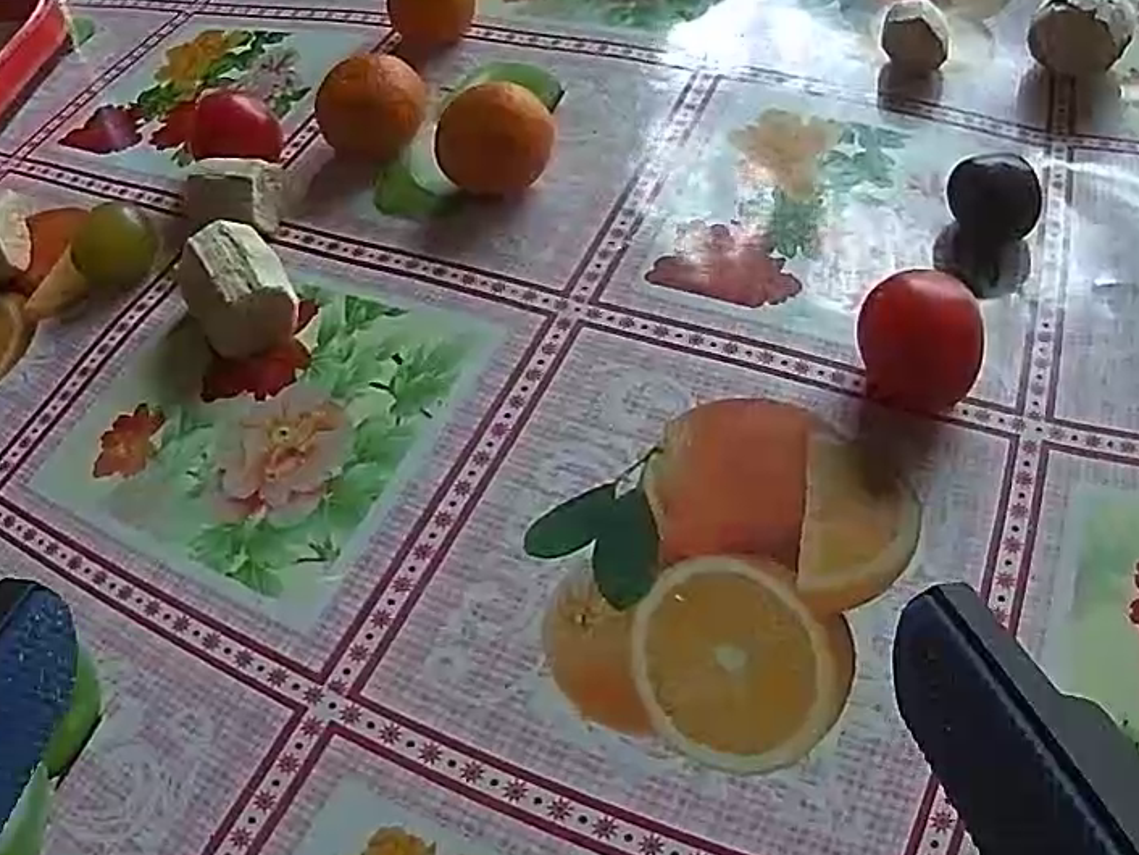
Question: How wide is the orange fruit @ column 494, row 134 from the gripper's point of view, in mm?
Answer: 35

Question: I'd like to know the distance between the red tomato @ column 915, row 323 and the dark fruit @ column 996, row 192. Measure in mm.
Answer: 65

